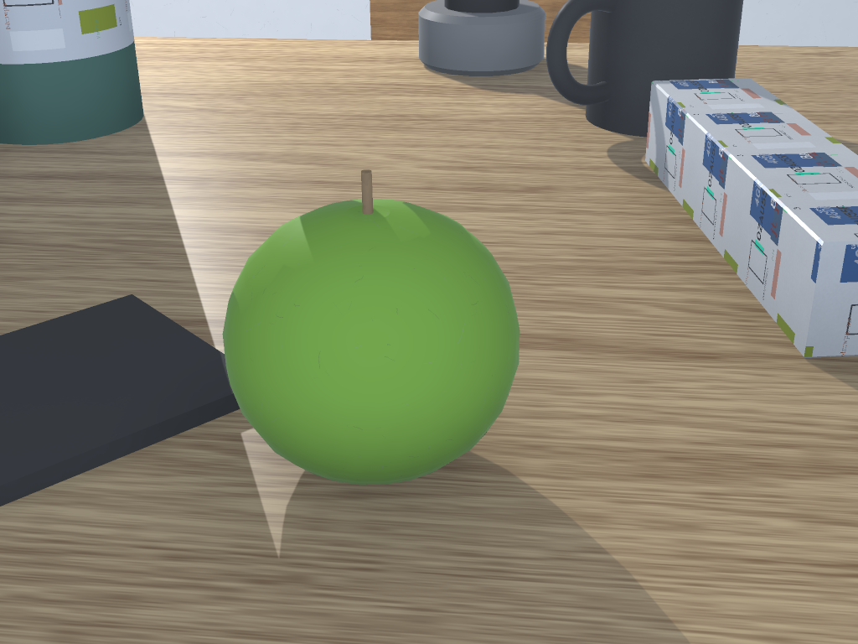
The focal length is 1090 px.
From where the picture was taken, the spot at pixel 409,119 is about 57.4cm away.
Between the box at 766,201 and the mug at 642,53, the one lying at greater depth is the mug.
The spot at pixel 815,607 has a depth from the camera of 23.3cm.
